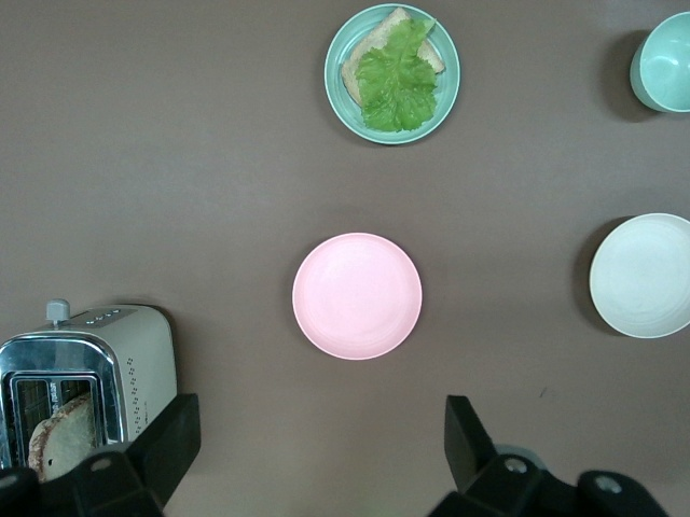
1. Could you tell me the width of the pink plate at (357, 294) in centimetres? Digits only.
19.9
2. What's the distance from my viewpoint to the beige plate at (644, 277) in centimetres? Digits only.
65.7
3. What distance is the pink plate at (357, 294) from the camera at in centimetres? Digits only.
65.8
